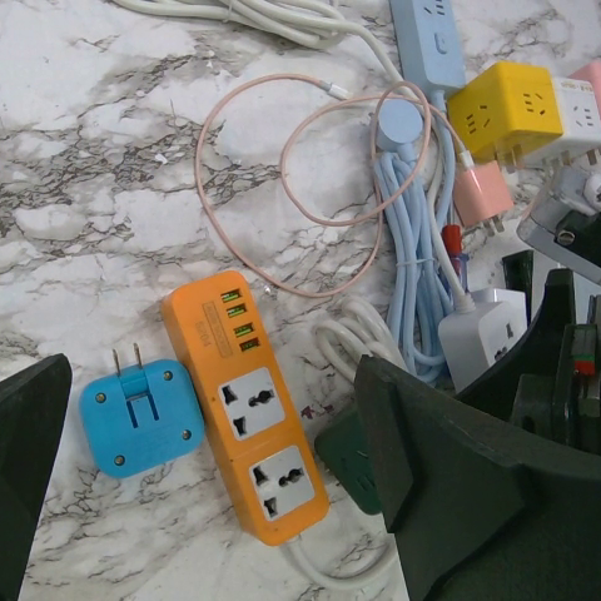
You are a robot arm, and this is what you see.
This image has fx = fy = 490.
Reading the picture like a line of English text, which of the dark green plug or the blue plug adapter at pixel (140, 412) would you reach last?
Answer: the dark green plug
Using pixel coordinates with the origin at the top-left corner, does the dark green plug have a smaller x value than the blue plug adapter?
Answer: no
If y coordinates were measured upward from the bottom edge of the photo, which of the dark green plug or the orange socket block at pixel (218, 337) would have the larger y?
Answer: the orange socket block
